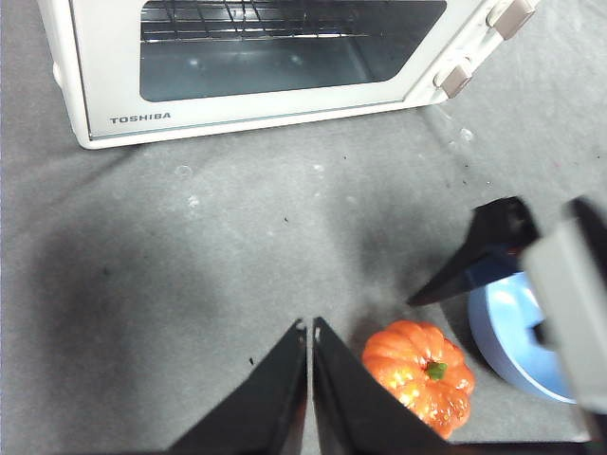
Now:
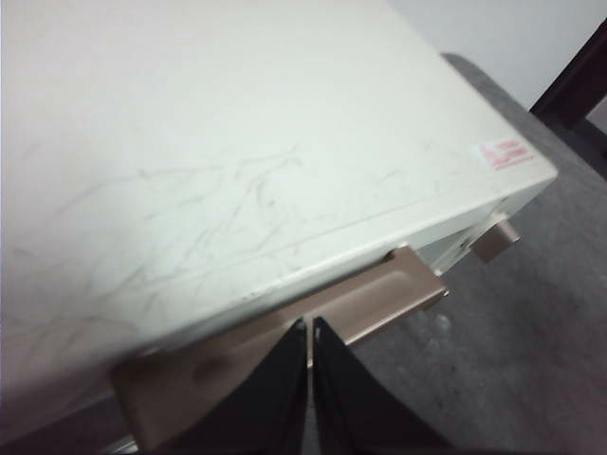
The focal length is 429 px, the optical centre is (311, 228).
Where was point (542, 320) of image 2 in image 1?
[561, 156]
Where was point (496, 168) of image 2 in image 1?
out of view
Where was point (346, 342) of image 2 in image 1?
on the gripper
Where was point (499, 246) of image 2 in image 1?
[518, 19]
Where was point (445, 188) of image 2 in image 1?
out of view
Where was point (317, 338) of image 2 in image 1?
on the gripper
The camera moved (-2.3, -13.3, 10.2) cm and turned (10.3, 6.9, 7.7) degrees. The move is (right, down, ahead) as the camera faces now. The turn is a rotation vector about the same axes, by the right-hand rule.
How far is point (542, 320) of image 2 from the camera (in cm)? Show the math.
In image 1: (561, 156)
Lens distortion: small
Without the rotation = (561, 156) rotated by (-10.3, -6.9, -7.7) degrees = (486, 209)
Shift in y = 209 - 320 = -111 px
Pixels from centre = 209 - 228 = -19 px
Depth = (focal length × move down - pixels from centre × move ahead) / shift = (429 × (-13.3) - (-19) × 10.2) / (-111) = (-5705.7 - (-193.8)) / (-111) = -5511.9 / (-111) = 49.7 cm
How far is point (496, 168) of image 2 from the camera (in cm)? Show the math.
In image 1: out of view, so can't triangulate
Depth by eye ≈ 24.6 cm
